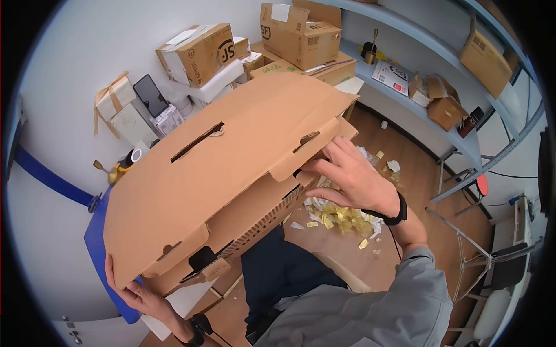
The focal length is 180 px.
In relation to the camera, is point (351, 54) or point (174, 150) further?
point (351, 54)

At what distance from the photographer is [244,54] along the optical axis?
0.62 metres

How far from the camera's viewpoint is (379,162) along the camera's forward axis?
1331 millimetres

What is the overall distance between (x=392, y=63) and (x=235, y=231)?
1.41 metres

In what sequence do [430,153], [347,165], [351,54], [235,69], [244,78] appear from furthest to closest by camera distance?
[430,153], [351,54], [244,78], [235,69], [347,165]

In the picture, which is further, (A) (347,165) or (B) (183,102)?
(B) (183,102)

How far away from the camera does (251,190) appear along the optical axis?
27.8 cm

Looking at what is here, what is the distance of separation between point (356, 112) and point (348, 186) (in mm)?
1564

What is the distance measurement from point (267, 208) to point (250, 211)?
0.089 feet

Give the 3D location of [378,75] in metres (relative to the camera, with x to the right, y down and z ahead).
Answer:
(0.580, -0.572, 0.817)

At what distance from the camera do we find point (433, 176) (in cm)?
108.0

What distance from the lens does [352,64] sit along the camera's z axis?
65.5 centimetres

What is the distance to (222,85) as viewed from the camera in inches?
21.54

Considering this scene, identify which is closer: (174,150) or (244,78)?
(174,150)

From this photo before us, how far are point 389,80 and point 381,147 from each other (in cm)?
75.1

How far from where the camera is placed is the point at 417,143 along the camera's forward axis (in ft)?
4.05

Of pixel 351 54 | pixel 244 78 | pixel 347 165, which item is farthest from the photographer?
pixel 351 54

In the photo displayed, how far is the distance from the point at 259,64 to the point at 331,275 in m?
0.86

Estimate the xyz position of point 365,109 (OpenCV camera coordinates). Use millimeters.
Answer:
(838, -614, 1519)

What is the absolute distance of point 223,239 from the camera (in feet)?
0.83

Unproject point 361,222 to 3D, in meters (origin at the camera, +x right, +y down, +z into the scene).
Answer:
(0.537, 0.330, 1.054)

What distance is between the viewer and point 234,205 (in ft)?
0.87

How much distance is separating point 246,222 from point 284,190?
81 millimetres
